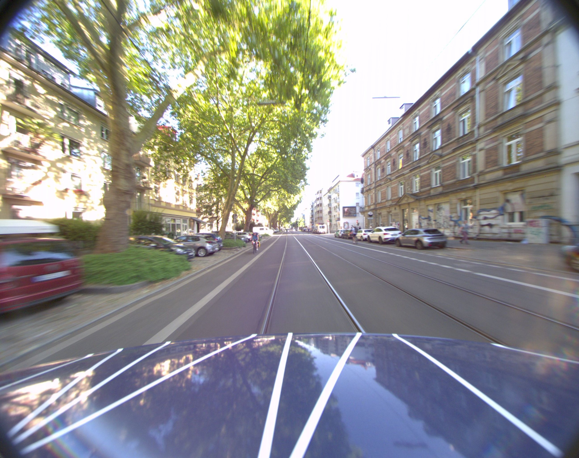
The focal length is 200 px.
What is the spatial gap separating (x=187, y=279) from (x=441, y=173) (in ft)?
80.5

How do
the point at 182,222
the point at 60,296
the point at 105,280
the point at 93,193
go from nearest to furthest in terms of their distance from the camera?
the point at 60,296
the point at 105,280
the point at 93,193
the point at 182,222

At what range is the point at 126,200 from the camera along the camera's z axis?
7481 mm

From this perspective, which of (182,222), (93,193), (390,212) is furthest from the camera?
(182,222)

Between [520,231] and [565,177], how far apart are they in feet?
11.9

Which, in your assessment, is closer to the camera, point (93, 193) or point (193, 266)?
point (193, 266)

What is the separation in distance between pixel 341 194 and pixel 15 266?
56.1m

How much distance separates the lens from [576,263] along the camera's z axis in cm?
632

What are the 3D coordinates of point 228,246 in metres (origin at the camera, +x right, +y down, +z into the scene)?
(-5.49, 1.36, 18.09)

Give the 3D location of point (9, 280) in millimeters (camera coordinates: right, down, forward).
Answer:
(-5152, 898, 3722)

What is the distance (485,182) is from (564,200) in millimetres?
4704

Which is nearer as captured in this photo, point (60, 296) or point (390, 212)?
point (60, 296)

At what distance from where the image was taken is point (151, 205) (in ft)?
83.2

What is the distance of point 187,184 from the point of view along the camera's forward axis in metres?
34.8

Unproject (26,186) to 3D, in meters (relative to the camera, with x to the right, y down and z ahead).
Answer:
(-17.47, -2.95, 13.43)

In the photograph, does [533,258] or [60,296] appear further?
[533,258]

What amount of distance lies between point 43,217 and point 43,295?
52.0ft

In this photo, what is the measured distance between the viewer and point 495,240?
1453 centimetres

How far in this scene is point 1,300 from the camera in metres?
3.64

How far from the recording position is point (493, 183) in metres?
14.5

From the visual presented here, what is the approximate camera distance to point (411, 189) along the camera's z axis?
24513mm

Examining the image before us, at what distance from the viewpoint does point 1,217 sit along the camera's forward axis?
1204cm

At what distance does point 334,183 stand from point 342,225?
18.0m
